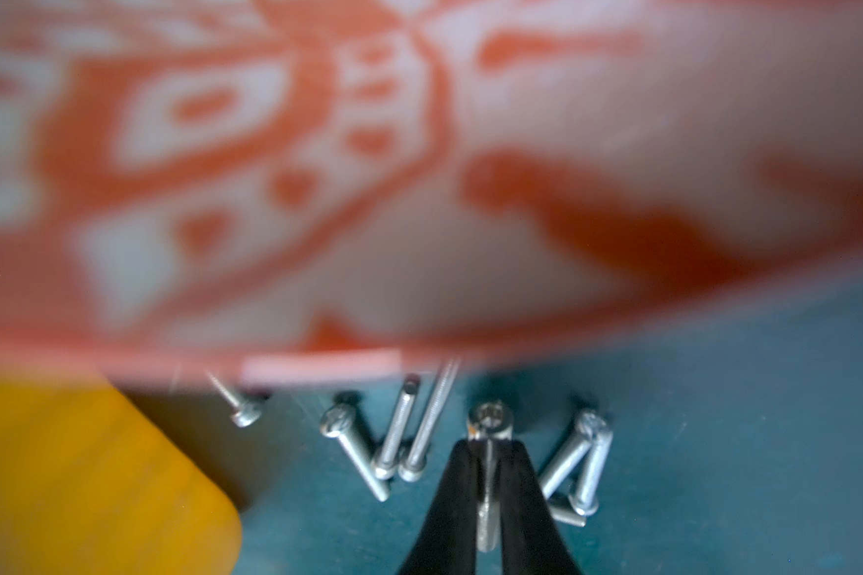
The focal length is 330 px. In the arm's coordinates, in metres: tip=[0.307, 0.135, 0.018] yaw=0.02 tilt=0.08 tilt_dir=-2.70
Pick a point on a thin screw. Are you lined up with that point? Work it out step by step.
Thin screw: at (413, 465)
Spot straight below the gripper: (483, 434)
Offset right in the image ≈ -0.023 m
Offset up in the image ≈ -0.014 m
Image right, in the arm's axes = (cos(yaw), sin(yaw)) = (cos(0.02), sin(0.02)) = (1.000, 0.020)
Image up, in the arm's axes = (-sin(yaw), cos(yaw)) = (-0.020, 1.000)
Move = offset right × image right + offset up × image up = -0.023 × (1.000, 0.020) + (-0.014) × (-0.020, 1.000) = (-0.023, -0.014) m
Goal = tip + move = (0.307, 0.135) + (-0.023, -0.014) = (0.284, 0.121) m
Distance to move = √((-0.023)² + (-0.014)²) = 0.027 m
Lined up (within 0.02 m)? 0.027 ≥ 0.02, so no
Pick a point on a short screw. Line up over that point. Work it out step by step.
Short screw: at (585, 502)
Spot straight below the gripper: (483, 434)
Offset right in the image ≈ 0.034 m
Offset up in the image ≈ -0.024 m
Image right, in the arm's axes = (cos(yaw), sin(yaw)) = (cos(0.02), sin(0.02)) = (1.000, 0.020)
Image up, in the arm's axes = (-sin(yaw), cos(yaw)) = (-0.020, 1.000)
Move = offset right × image right + offset up × image up = 0.034 × (1.000, 0.020) + (-0.024) × (-0.020, 1.000) = (0.034, -0.023) m
Goal = tip + move = (0.307, 0.135) + (0.034, -0.023) = (0.341, 0.112) m
Distance to move = √(0.034² + (-0.023)²) = 0.041 m
Lined up before the move (within 0.02 m)? 0.041 ≥ 0.02, so no
